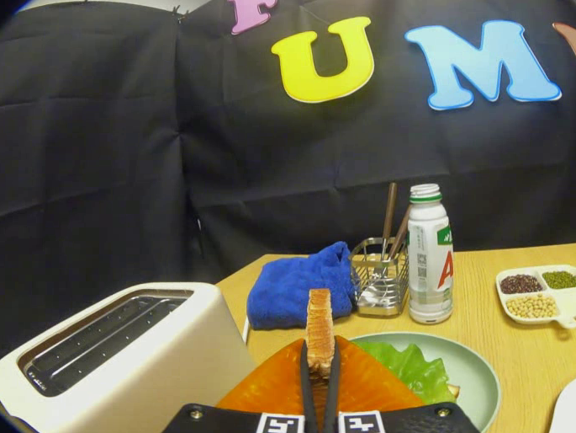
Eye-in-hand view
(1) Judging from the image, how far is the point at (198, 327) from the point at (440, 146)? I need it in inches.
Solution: roughly 25.1in
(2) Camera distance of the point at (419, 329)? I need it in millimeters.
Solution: roughly 311mm
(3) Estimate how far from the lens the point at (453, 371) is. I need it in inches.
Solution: roughly 7.3in
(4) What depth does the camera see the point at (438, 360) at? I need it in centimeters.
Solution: roughly 19.3cm
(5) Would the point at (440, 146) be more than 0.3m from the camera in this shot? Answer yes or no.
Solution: yes
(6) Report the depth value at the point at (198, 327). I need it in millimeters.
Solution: roughly 151mm
